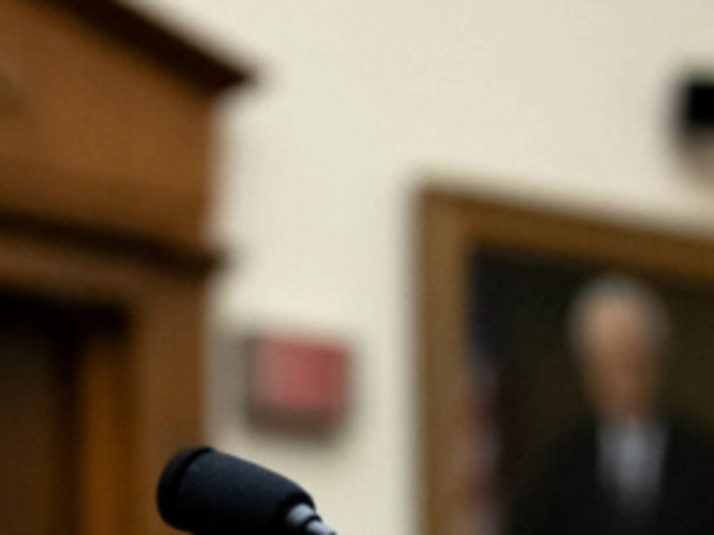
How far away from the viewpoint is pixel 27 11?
6.38 meters

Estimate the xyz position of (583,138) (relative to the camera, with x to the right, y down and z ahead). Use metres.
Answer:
(0.64, -0.36, 7.60)

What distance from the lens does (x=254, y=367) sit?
6659 millimetres

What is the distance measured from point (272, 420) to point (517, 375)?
852 mm

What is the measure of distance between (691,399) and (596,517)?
493 mm

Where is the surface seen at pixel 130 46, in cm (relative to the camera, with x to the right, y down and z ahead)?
(-56, -55, 657)

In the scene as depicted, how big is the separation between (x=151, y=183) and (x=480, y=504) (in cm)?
131

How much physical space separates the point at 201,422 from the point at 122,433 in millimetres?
196

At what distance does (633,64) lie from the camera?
7.79m

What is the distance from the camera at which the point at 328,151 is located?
700cm

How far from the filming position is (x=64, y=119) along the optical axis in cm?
640

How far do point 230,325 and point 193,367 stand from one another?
216mm

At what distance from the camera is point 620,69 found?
775cm

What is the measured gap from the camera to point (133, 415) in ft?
21.3

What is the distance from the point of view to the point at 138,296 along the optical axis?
6486 millimetres

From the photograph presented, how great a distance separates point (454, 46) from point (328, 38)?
438mm

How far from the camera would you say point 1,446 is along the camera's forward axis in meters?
6.43

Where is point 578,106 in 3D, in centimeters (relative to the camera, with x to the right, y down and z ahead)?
(62, -45, 761)
